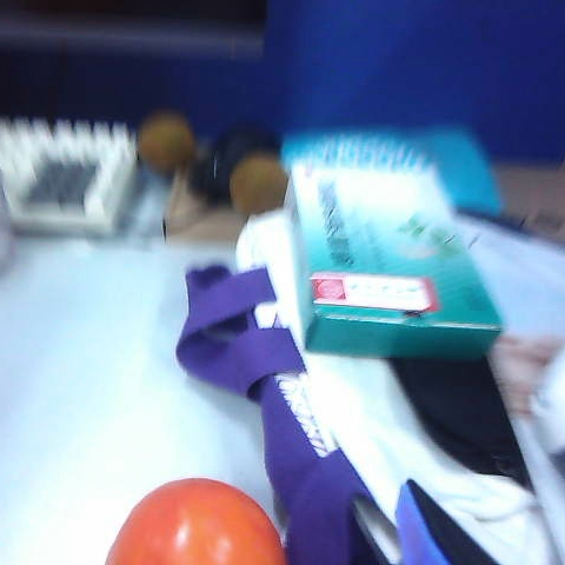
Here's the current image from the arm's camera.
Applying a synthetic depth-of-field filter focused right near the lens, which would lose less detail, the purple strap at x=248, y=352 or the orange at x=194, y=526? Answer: The orange
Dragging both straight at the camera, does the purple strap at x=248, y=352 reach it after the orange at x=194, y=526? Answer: Yes
